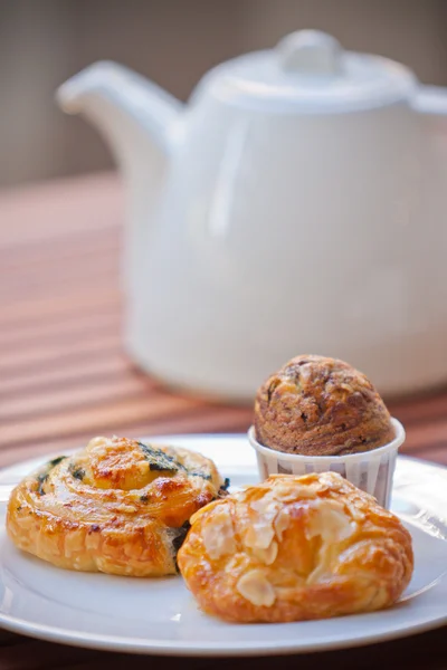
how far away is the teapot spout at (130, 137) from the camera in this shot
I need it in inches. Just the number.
32.1
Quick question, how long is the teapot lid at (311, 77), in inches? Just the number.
3.4
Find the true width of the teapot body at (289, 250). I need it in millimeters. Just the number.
140
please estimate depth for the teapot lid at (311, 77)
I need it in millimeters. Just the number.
773
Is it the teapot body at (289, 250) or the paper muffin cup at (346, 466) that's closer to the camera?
paper muffin cup
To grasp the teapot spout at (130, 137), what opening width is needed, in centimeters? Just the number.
3.2
